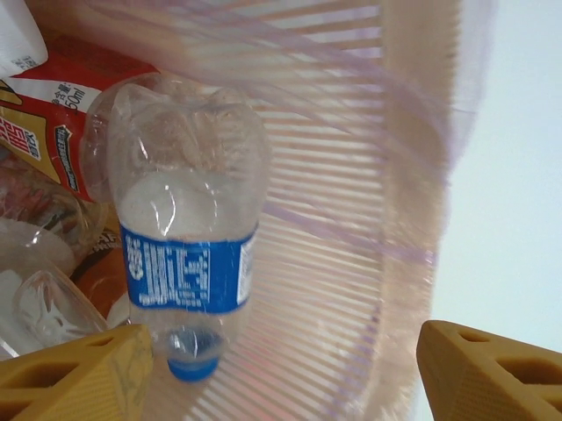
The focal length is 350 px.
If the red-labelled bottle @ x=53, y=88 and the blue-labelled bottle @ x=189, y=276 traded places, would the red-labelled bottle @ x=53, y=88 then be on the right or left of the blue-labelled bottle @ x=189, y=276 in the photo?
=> Right
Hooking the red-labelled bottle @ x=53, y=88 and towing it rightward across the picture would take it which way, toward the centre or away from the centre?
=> Toward the centre
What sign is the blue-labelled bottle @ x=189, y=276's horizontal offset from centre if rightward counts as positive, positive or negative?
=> Negative
